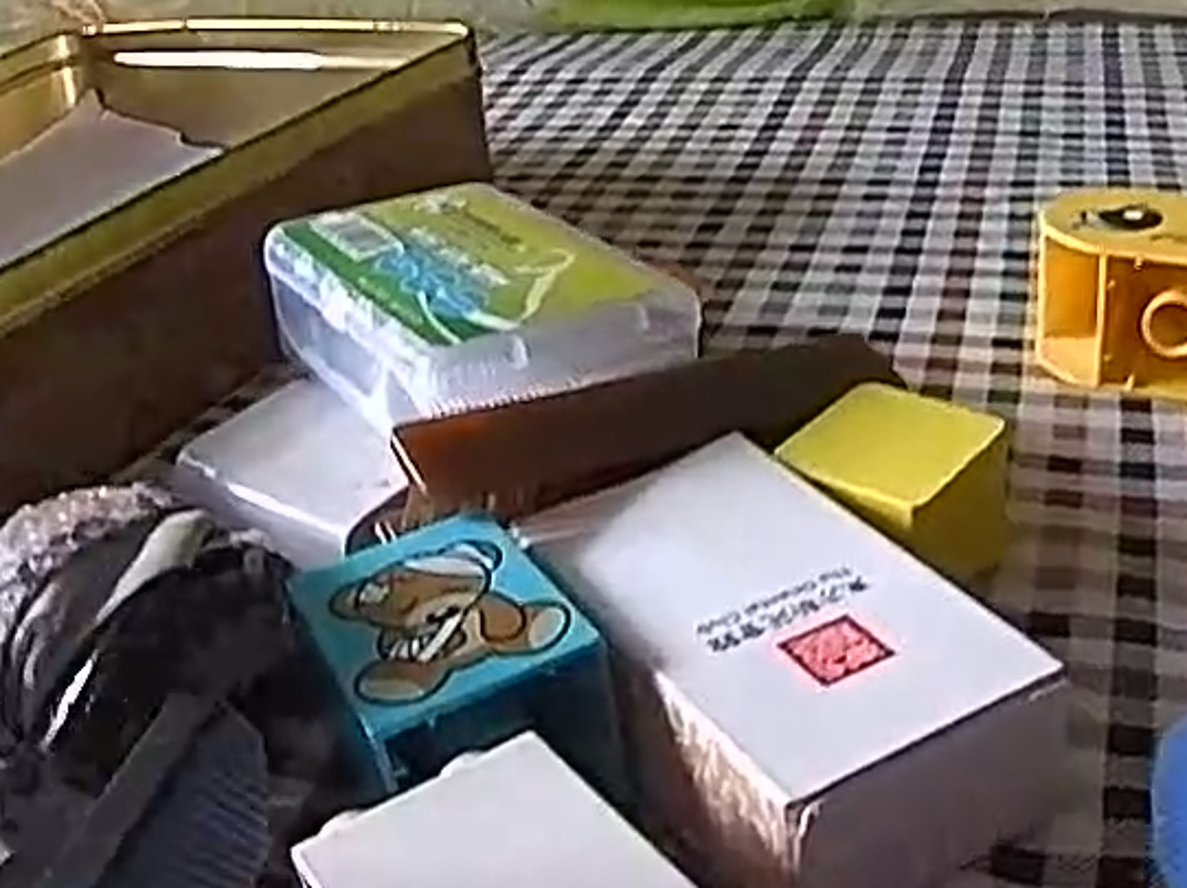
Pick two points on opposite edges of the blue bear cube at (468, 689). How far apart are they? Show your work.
True size ≈ 3.2 cm
Edges: (348, 736), (600, 638)
Size in the image = sqrt((600 - 348)^2 + (736 - 638)^2) = 270 px
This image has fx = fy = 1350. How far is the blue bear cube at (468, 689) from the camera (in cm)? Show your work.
Distance = focal length * true size / size in the image = 1350 * 3.2 / 270 = 16.0 cm
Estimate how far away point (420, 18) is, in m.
0.570
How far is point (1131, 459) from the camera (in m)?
0.240
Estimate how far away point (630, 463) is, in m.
0.207
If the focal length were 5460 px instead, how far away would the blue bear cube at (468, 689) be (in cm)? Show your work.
Distance = focal length * true size / size in the image = 5460 * 3.2 / 270 = 64.7 cm
